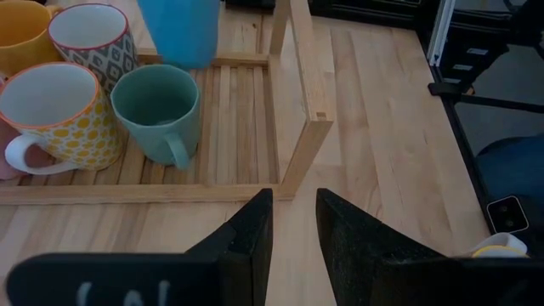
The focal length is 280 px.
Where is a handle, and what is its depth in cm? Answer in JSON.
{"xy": [172, 138], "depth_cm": 28.0}
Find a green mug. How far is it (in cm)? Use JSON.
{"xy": [155, 94], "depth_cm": 33.3}
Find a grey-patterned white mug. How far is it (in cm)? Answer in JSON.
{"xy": [87, 29], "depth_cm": 31.7}
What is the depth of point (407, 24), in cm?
58.8
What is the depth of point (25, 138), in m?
0.248
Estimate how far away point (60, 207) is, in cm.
31.5
